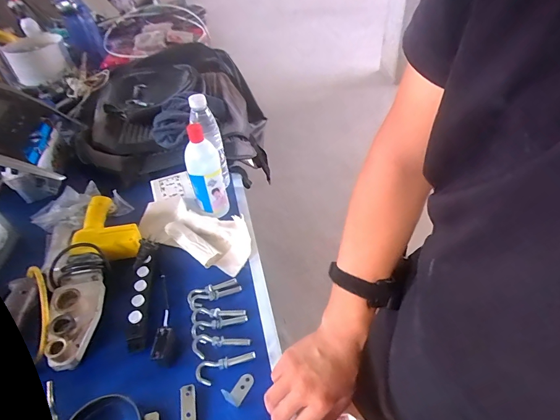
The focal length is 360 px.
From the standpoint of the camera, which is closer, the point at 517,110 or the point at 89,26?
the point at 517,110

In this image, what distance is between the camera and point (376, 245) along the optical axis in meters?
0.390

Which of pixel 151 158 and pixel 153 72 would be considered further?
pixel 153 72

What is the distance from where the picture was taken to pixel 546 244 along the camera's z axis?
176 millimetres

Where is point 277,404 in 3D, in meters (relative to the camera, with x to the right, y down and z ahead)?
(-0.003, 0.227, 0.414)

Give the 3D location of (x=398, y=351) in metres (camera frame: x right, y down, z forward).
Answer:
(0.129, 0.155, 0.388)

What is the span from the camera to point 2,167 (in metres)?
0.737

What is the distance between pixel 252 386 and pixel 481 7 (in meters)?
0.491

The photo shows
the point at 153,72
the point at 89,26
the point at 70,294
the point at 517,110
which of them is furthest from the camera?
the point at 89,26

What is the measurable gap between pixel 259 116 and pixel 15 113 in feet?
2.160

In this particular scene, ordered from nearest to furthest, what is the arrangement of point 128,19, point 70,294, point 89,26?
point 70,294 < point 89,26 < point 128,19

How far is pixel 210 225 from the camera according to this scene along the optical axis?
706 millimetres

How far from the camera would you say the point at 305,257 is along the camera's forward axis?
1638 mm

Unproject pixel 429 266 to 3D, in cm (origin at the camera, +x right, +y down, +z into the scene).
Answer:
(12.0, 4.5, 28.6)

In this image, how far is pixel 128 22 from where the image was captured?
1.670m

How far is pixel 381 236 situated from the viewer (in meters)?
0.386

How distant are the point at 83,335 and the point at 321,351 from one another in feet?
1.171

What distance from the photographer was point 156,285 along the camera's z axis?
0.612 m

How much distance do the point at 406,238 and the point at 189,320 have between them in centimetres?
36.3

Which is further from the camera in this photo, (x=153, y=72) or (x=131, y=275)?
(x=153, y=72)

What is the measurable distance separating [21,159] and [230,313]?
583mm

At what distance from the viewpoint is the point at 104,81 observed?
3.941 ft

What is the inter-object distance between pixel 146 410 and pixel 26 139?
2.306ft
